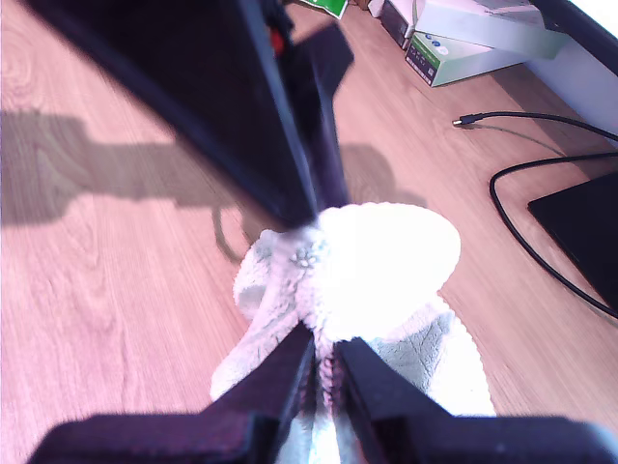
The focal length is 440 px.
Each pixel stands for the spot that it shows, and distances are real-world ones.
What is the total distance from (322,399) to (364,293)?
31 millimetres

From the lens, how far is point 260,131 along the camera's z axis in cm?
11.1

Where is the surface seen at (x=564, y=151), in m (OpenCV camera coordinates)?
(0.242, -0.081, 0.427)

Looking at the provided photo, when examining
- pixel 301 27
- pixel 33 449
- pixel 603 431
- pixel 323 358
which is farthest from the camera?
pixel 301 27

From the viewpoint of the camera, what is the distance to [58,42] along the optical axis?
40.0 cm

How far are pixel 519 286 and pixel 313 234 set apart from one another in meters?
0.251

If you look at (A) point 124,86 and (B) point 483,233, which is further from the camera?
(B) point 483,233

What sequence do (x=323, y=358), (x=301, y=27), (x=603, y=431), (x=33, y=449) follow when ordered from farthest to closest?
1. (x=301, y=27)
2. (x=603, y=431)
3. (x=33, y=449)
4. (x=323, y=358)

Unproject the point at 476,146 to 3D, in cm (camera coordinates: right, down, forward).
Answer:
(15.1, -8.3, 41.2)

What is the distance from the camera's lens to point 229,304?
11.17 inches

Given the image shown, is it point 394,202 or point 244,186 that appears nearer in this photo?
point 244,186

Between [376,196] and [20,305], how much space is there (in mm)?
256

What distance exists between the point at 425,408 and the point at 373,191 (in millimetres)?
288

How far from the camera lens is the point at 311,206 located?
4.42 inches

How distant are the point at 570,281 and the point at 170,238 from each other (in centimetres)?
30.1

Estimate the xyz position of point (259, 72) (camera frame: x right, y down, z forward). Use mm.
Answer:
(-14, -39, 107)

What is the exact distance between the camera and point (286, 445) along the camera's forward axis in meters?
0.080

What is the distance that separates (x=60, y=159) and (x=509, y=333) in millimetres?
348

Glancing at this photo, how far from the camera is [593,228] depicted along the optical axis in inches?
14.28

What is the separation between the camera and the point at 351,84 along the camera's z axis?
43.4 centimetres

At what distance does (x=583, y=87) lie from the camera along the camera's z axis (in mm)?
454

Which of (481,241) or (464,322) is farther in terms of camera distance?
(481,241)

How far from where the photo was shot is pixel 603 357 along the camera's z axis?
1.003 ft
